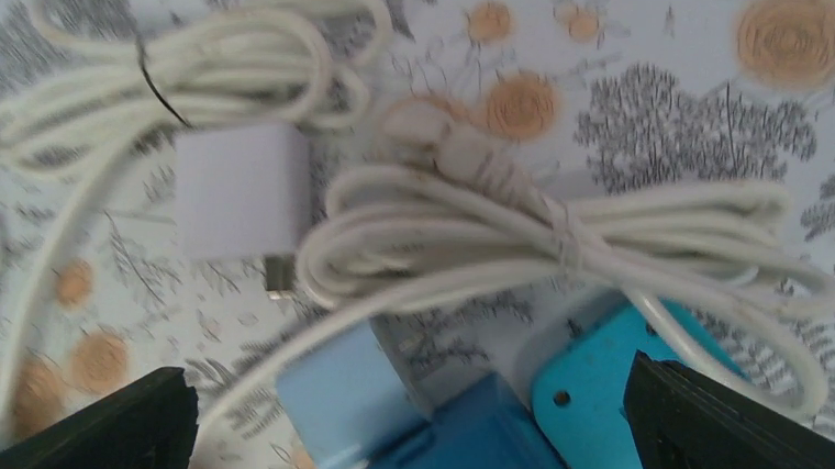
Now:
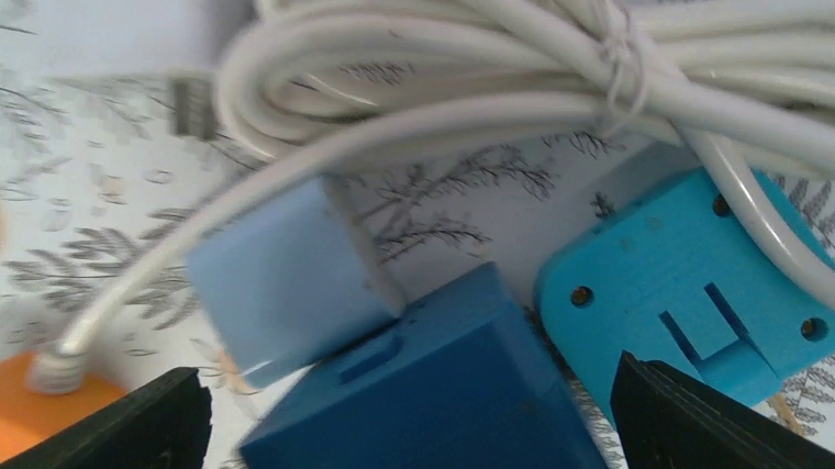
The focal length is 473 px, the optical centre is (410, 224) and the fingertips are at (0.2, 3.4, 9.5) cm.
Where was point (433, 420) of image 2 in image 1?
out of view
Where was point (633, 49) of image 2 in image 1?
[570, 235]
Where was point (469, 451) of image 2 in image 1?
out of view
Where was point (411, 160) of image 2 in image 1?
[433, 305]
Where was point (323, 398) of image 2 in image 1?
out of view
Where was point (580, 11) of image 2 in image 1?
[536, 210]
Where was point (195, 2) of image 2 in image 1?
[283, 209]
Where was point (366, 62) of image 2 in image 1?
[399, 244]
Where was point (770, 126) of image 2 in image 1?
[667, 281]
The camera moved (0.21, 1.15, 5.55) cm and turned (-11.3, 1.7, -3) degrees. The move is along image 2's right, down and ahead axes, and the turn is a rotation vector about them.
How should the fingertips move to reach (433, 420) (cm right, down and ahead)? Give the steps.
Match in image 1: out of view, so can't triangulate
Estimated depth ≈ 8.1 cm
Right of the camera = (x − centre x) × depth ÷ focal length = (433 − 410) × 8.1 ÷ 473 = 0.4 cm
Down from the camera = (y − centre y) × depth ÷ focal length = (420 − 224) × 8.1 ÷ 473 = 3.4 cm
Offset = (right, down, depth) − fingertips = (0.4, 3.4, 8.1) − (0.2, 3.4, 9.5) = (0.2, 0.0, -1.4) cm
Between the fingers? yes
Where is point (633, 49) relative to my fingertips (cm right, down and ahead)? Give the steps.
Match in image 1: (570, 235)
Lens distortion: small
With the camera's turn undone = (570, 235) rotated by (11.3, -1.7, 3) degrees = (558, 149)
Disparity in y = 149 − 49 = 100 px
Pixels from centre = 149 − 224 = -75 px
Depth = (focal length × move down − pixels from centre × move ahead) ÷ disparity = (473 × 1.15 − (-75) × 5.55) ÷ 100 = (543.95 − (-416.25)) ÷ 100 = 960.2 ÷ 100 = 9.6 cm
Right of the camera = (x − centre x) × depth ÷ focal length = (633 − 410) × 9.6 ÷ 473 = 4.5 cm
Down from the camera = (y − centre y) × depth ÷ focal length = (49 − 224) × 9.6 ÷ 473 = -3.6 cm
Offset = (right, down, depth) − fingertips = (4.5, -3.6, 9.6) − (0.2, 3.4, 9.5) = (4.3, -7.0, 0.1) cm
Between the fingers? no
